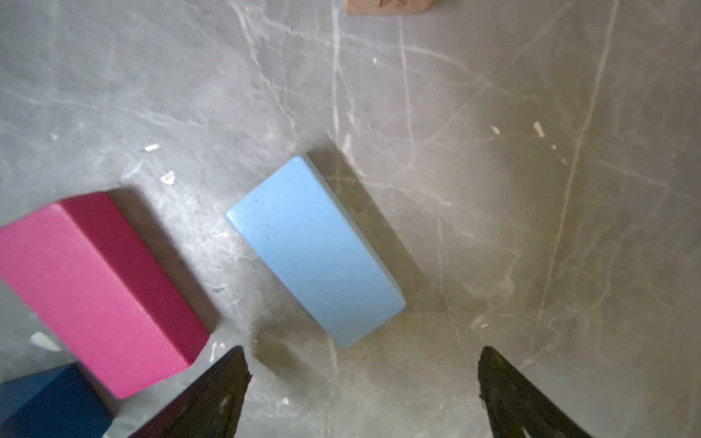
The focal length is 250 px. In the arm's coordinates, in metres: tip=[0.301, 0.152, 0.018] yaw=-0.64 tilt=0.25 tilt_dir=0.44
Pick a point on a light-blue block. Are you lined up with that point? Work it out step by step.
Light-blue block: at (293, 221)
Going straight down, the gripper lands at: (350, 336)
Offset right in the picture ≈ -0.021 m
Offset up in the picture ≈ 0.053 m
Picture right, in the arm's axes = (cos(yaw), sin(yaw)) = (cos(-0.64), sin(-0.64)) = (0.802, -0.597)
Picture up, in the arm's axes = (-sin(yaw), cos(yaw)) = (0.597, 0.802)
Move = offset right × picture right + offset up × picture up = -0.021 × (0.802, -0.597) + 0.053 × (0.597, 0.802) = (0.015, 0.055) m
New position = tip + move = (0.301, 0.152) + (0.015, 0.055) = (0.316, 0.207) m
Length of the move = √(0.015² + 0.055²) = 0.057 m
Lined up (within 0.02 m)? 0.057 ≥ 0.02, so no
